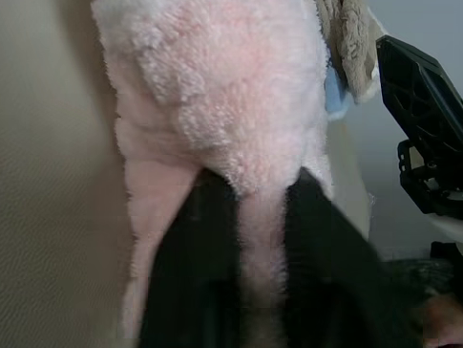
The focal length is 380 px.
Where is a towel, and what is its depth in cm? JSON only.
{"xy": [214, 46], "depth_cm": 7.0}
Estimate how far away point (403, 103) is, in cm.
18.5
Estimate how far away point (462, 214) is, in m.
0.195
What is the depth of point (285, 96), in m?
0.076
